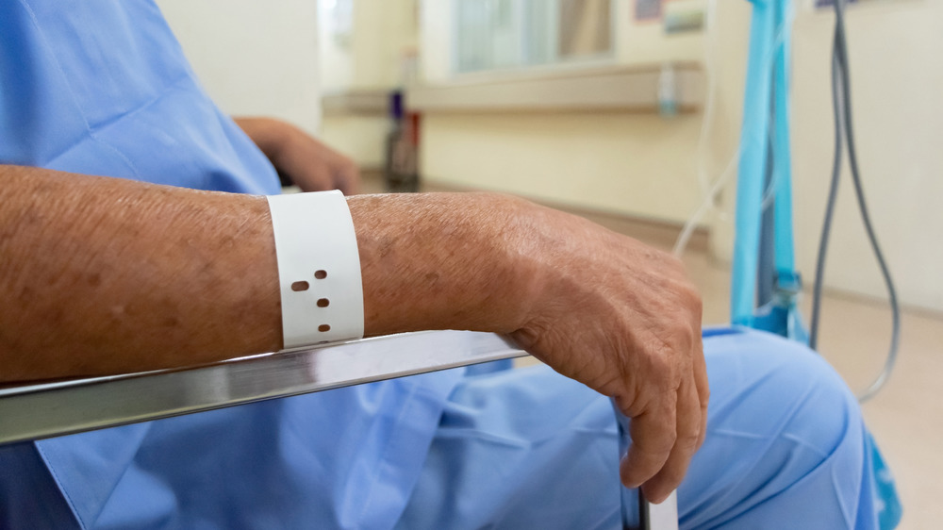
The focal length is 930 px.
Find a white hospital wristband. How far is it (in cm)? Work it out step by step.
Location: (317, 268)
Endpoints: (307, 194), (326, 341)
Size in pixels = √((326 − 307)² + (341 − 194)²) = 148 px
Physical size ≈ 6.0 cm
Depth = focal length × physical size ÷ size in pixels = 930 × 6.0 ÷ 148 = 37.7 cm
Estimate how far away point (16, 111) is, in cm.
43.9
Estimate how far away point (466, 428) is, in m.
0.55
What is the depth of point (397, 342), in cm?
39.6
